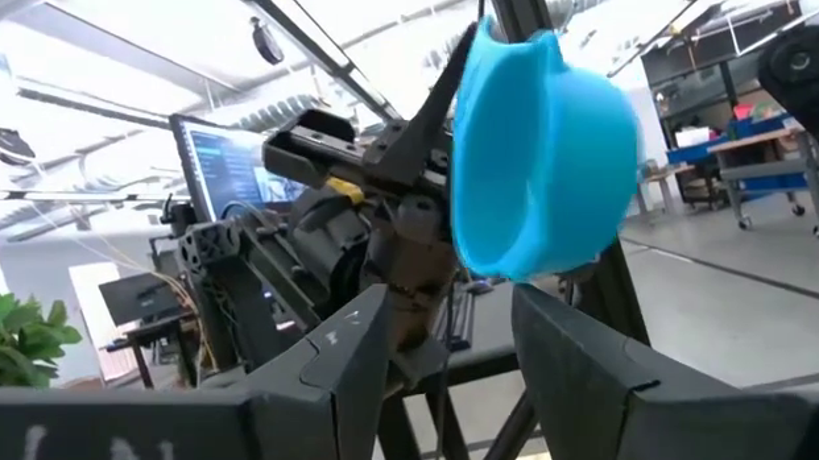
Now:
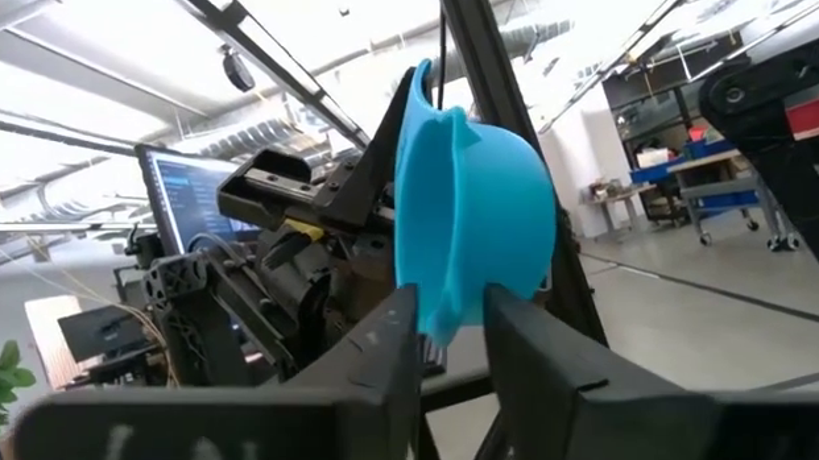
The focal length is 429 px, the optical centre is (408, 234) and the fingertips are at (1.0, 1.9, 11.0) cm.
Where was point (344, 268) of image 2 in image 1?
[387, 230]
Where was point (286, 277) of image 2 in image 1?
[319, 245]
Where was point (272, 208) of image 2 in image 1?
[317, 166]
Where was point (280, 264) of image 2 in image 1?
[314, 229]
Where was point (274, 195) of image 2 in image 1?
[319, 153]
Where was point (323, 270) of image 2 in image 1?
[356, 238]
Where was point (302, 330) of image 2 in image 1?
[333, 297]
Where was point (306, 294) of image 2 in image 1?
[338, 262]
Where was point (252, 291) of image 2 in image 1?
[284, 259]
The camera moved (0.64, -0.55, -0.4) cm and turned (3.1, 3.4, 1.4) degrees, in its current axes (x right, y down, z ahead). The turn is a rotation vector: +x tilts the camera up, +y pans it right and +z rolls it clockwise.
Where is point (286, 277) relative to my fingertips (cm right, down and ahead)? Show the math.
Match in image 1: (319, 245)
Lens distortion: small
Without the rotation = (319, 245) rotated by (-3.1, -3.4, -1.4) degrees = (292, 271)
Parallax in x = 292 − 286 = 6 px, too small to triangulate
Estimated depth ≈ 30.6 cm
Right of the camera = (x − centre x) × depth / focal length = (286 − 408) × 30.6 / 429 = -8.7 cm
Down from the camera = (y − centre y) × depth / focal length = (277 − 234) × 30.6 / 429 = 3.1 cm
From the fingertips = (right, down, depth) − fingertips = (-8.7, 3.1, 30.6) − (1.0, 1.9, 11.0) = (-9.7, 1.2, 19.6) cm
Would closing now pinch that exact spot? no
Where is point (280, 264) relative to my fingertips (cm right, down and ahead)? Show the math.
Match in image 1: (314, 229)
Lens distortion: small
Without the rotation = (314, 229) rotated by (-3.1, -3.4, -1.4) degrees = (287, 255)
Parallax in y = 255 − 264 = -9 px, too small to triangulate
Estimated depth ≈ 30.9 cm
Right of the camera = (x − centre x) × depth / focal length = (280 − 408) × 30.9 / 429 = -9.2 cm
Down from the camera = (y − centre y) × depth / focal length = (264 − 234) × 30.9 / 429 = 2.2 cm
From the fingertips = (right, down, depth) − fingertips = (-9.2, 2.2, 30.9) − (1.0, 1.9, 11.0) = (-10.2, 0.3, 19.9) cm
Would closing now pinch that exact spot? no
